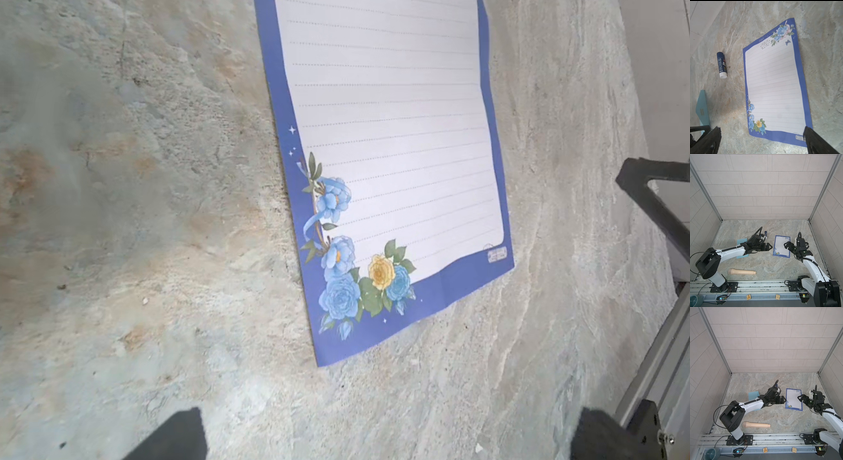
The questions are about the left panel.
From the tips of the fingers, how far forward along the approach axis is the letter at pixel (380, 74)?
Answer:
About 7.2 inches along the axis.
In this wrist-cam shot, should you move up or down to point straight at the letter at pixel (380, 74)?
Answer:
Head up to aim at the letter at pixel (380, 74).
